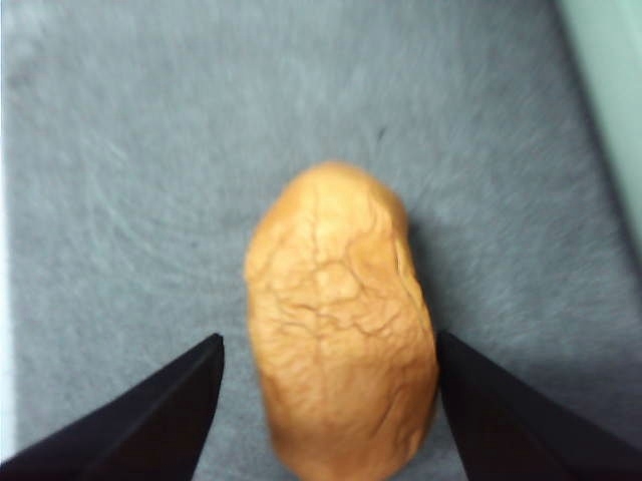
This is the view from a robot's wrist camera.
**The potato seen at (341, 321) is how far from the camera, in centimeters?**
Depth: 10.8cm.

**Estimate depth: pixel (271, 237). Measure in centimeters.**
Maybe 11.9cm.

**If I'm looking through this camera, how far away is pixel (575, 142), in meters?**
About 0.165m from the camera.

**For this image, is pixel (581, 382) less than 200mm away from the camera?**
yes

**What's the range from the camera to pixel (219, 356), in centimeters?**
I'd say 11.8cm.

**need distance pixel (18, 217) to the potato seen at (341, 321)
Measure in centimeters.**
roughly 13.4cm

